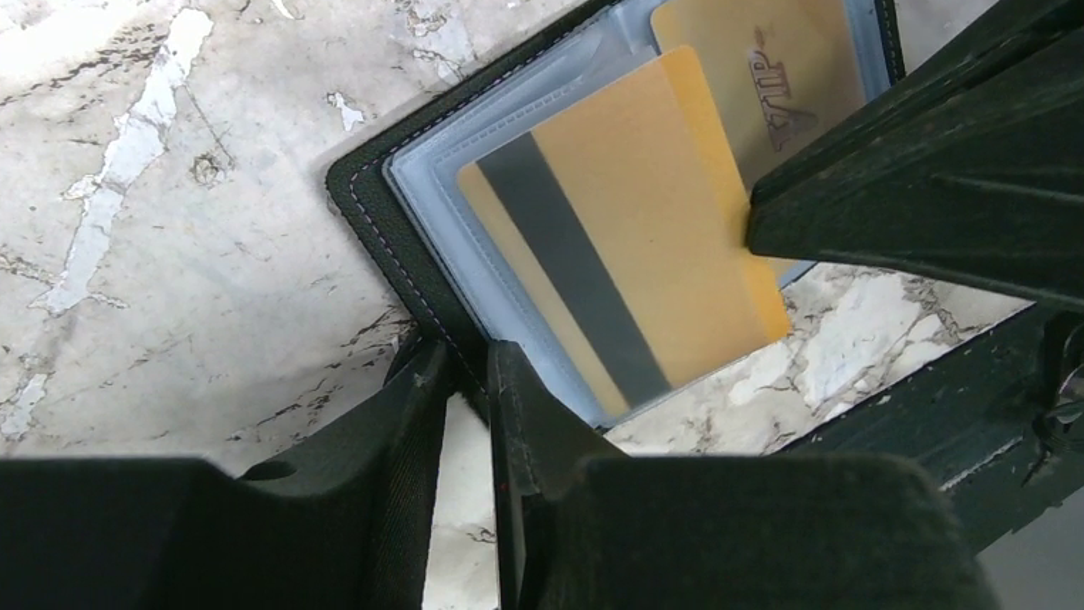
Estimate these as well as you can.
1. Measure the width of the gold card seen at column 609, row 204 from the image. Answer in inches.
2.1 inches wide.
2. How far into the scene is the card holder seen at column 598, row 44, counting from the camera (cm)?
Its depth is about 14.0 centimetres.
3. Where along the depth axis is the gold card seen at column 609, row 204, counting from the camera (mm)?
Maybe 135 millimetres.
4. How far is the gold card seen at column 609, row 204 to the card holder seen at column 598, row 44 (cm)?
~3.7 centimetres
